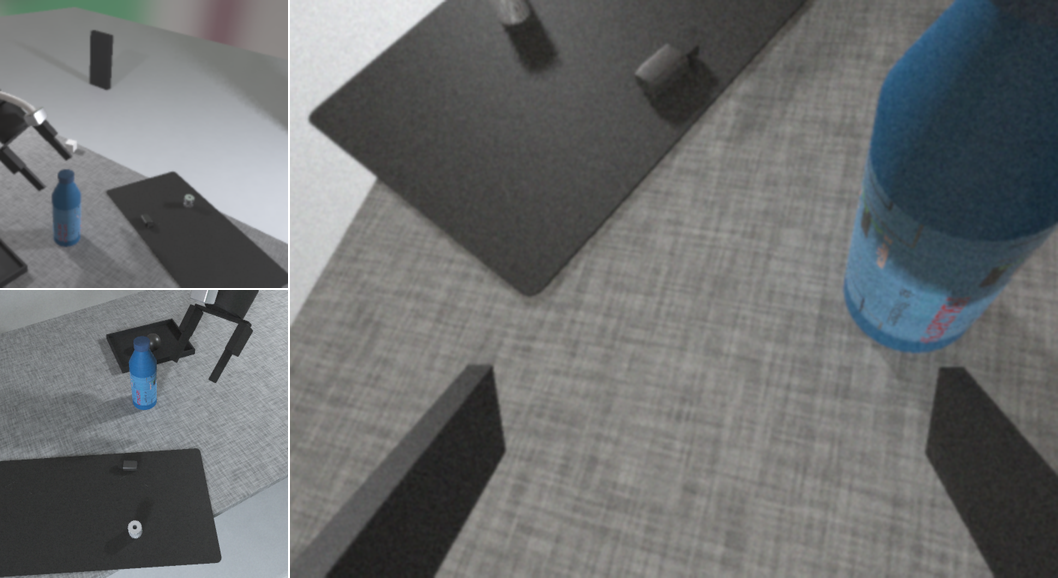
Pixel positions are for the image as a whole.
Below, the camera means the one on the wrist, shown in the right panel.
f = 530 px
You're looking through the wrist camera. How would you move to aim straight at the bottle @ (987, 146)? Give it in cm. Needs 5.6 cm to the right and 5.8 cm up to point at the bottle @ (987, 146).
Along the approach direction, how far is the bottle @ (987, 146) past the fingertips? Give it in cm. 0.7 cm.
